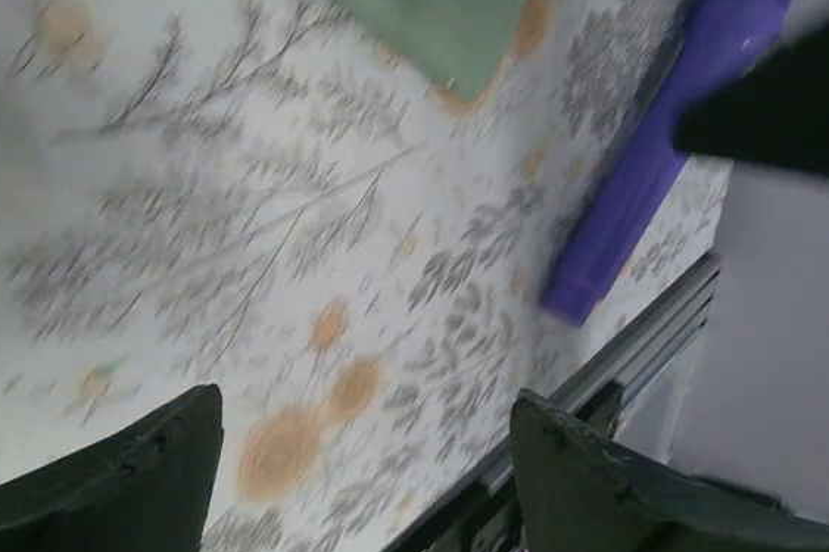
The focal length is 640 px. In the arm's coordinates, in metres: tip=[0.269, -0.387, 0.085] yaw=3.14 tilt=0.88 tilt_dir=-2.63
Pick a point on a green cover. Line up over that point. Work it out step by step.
Green cover: pixel (438, 5)
Where the gripper would land: (189, 306)
Gap right in the image ≈ 0.104 m
Gap up in the image ≈ 0.081 m
Image right, in the arm's axes = (cos(yaw), sin(yaw)) = (cos(3.14), sin(3.14)) = (-1.000, 0.002)
Image up, in the arm's axes = (-sin(yaw), cos(yaw)) = (-0.002, -1.000)
Move = gap right × image right + gap up × image up = 0.104 × (-1.000, 0.002) + 0.081 × (-0.002, -1.000) = (-0.104, -0.081) m
New position = tip + move = (0.269, -0.387) + (-0.104, -0.081) = (0.165, -0.468) m
Distance to move = √((-0.104)² + (-0.081)²) = 0.132 m
Lined up to begin with (within 0.02 m)? 0.132 ≥ 0.02, so no
